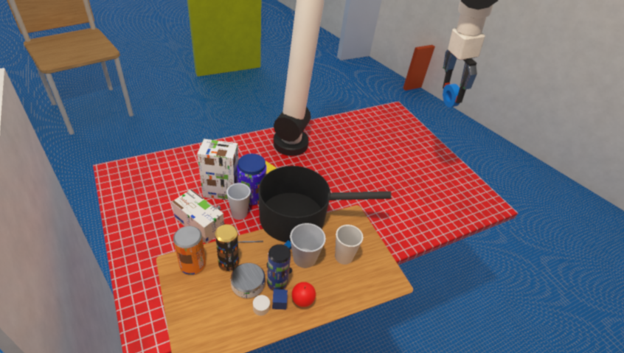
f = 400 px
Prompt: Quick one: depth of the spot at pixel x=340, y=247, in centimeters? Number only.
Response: 102.4

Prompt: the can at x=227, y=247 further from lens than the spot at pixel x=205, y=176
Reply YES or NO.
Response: NO

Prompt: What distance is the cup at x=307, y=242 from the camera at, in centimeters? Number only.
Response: 108.3

